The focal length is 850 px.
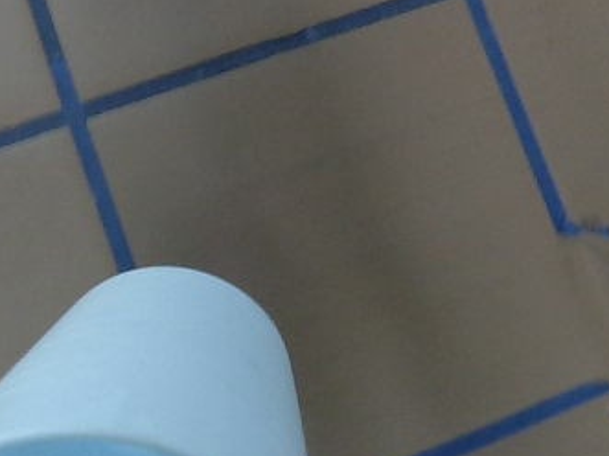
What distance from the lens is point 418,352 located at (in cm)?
47.3

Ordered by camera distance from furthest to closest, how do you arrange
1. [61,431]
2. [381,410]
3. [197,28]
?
[197,28], [381,410], [61,431]

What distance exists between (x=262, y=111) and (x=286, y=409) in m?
0.334

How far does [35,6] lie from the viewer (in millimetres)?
477

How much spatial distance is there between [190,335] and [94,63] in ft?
1.145

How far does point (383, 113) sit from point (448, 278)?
103 millimetres

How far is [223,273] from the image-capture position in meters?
0.465

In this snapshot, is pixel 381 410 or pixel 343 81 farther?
pixel 343 81

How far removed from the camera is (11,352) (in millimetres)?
439

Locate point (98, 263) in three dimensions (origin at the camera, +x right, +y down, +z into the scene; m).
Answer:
(-0.112, 0.019, 0.456)

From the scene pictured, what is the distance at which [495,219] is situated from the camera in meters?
0.496

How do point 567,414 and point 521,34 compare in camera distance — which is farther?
point 521,34

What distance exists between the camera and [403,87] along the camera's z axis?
50.5 cm

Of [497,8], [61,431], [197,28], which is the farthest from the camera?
[497,8]

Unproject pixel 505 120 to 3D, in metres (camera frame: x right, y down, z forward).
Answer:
(0.118, -0.063, 0.510)

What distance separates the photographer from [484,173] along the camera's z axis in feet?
1.644

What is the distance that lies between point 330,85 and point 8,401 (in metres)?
0.376

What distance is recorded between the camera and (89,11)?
19.16 inches

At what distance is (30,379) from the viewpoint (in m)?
0.153

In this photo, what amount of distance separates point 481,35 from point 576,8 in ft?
0.216

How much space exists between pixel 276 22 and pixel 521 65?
0.488ft

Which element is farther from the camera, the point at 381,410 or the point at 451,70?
the point at 451,70

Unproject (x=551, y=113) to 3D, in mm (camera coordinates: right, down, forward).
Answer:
(146, -68, 516)
